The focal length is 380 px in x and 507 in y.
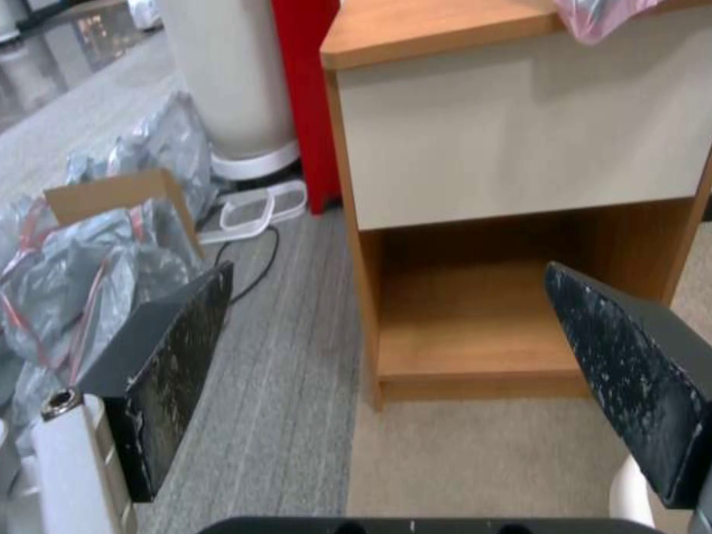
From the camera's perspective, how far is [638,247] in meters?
0.50

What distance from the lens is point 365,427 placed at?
0.61 m

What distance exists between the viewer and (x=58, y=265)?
0.66m

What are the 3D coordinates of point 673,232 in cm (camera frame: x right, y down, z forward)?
(36.6, -3.0, 43.1)

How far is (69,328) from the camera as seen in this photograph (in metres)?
0.67

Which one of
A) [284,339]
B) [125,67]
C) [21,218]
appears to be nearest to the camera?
[284,339]

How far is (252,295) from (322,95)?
0.39m

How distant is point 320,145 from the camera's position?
3.125 feet

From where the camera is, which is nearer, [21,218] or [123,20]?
[21,218]

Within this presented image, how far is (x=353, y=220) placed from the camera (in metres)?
0.45

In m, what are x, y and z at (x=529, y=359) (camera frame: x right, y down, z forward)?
(0.259, 0.103, 0.559)

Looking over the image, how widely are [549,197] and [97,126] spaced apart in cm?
225.2

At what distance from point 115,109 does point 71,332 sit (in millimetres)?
1817

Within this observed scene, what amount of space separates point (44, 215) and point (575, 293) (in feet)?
3.90

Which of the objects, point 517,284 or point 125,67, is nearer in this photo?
point 517,284

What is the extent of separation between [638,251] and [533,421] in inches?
9.12

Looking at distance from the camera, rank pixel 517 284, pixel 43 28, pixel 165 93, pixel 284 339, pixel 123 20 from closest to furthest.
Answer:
pixel 517 284
pixel 284 339
pixel 165 93
pixel 123 20
pixel 43 28

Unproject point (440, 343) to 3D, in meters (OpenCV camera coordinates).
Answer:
(0.135, 0.092, 0.602)

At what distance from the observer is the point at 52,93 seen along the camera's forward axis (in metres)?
2.56

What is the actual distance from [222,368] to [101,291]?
22.9 centimetres

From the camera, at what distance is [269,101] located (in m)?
1.02

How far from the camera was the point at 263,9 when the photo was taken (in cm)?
91.9

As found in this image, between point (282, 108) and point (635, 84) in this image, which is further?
point (282, 108)
